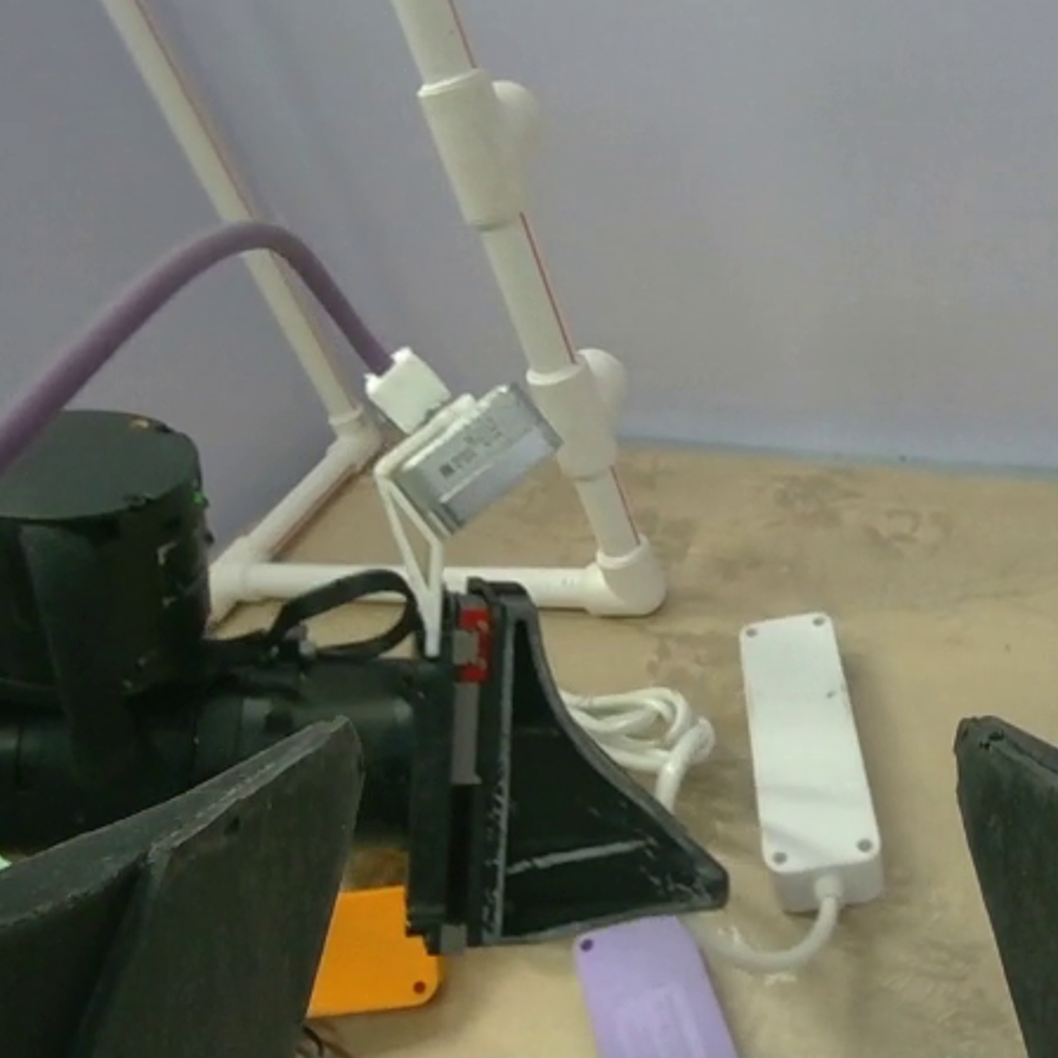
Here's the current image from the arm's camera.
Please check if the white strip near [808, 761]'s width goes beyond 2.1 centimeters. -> yep
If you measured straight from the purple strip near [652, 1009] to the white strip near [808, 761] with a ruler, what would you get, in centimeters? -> approx 12.9 centimeters
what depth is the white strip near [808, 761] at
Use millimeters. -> Close to 471 millimeters.
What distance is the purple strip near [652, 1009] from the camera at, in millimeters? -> I'd say 400 millimeters.
